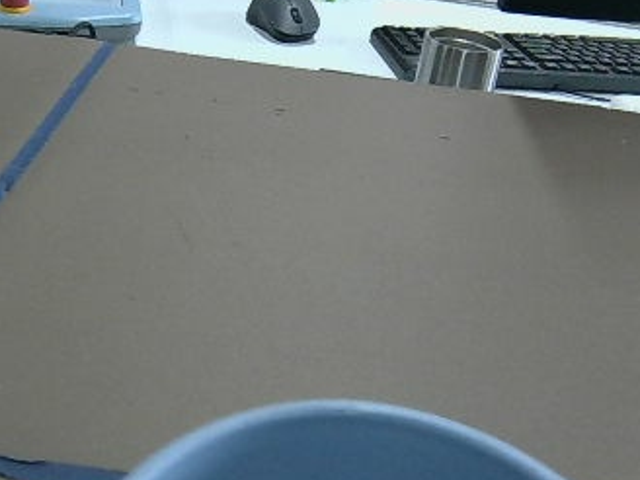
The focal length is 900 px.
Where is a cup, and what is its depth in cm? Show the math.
Pixel: (457, 59)
Opposite edges: (420, 52), (497, 63)
Size in the image = sqrt((497 - 420)**2 + (63 - 52)**2) = 78 px
Real size ~ 5.5 cm
Depth = focal length * real size / size in the image = 900 * 5.5 / 78 = 63.5 cm
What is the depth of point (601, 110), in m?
0.606
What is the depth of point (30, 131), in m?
0.489
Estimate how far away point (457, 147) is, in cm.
53.3
